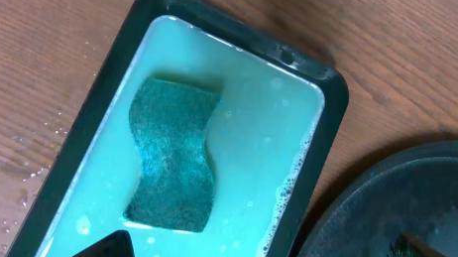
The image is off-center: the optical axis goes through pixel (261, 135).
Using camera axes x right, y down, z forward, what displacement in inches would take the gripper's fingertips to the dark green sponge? -2.7, -2.2, 6.3
